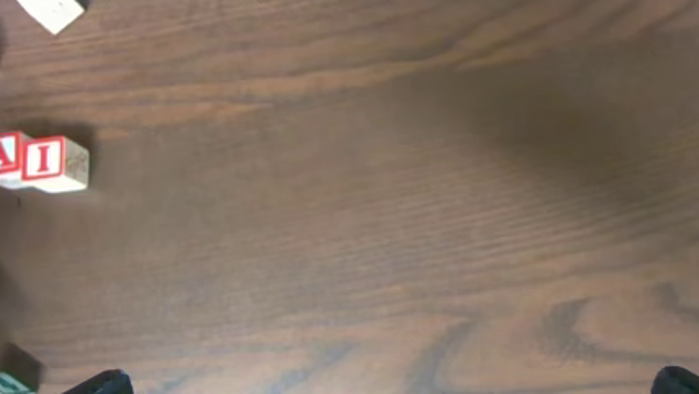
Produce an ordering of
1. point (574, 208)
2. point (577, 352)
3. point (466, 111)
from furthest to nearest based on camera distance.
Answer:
1. point (466, 111)
2. point (574, 208)
3. point (577, 352)

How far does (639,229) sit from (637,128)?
0.243 ft

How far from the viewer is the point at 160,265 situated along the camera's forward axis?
0.380 metres

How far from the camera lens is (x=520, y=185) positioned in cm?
36.6

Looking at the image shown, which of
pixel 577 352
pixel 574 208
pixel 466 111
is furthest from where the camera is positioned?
pixel 466 111

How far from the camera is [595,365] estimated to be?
33.1cm

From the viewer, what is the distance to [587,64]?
1.259 feet

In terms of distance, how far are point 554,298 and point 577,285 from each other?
0.059 feet

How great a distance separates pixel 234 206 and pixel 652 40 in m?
0.332

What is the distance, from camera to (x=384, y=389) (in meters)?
0.342

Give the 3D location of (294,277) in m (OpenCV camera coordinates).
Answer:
(-0.037, 0.055, 0.367)

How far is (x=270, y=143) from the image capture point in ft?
1.293

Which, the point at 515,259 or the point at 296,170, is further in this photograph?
the point at 296,170

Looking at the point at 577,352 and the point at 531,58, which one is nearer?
the point at 577,352

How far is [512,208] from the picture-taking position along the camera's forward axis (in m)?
0.363

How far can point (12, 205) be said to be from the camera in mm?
403

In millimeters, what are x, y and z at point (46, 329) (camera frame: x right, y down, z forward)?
(-209, 92, 377)

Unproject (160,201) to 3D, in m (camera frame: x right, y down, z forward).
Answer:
(-0.135, 0.004, 0.392)

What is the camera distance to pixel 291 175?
15.20 inches

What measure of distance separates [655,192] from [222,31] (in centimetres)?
34.1

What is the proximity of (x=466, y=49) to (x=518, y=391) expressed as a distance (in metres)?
0.246

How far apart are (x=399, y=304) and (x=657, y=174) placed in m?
0.203
